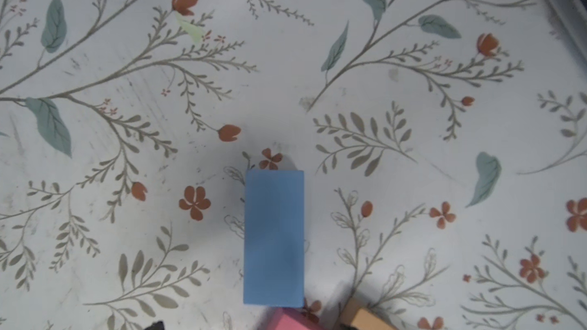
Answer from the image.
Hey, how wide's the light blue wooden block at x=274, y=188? I'd put it at 1.1 inches.
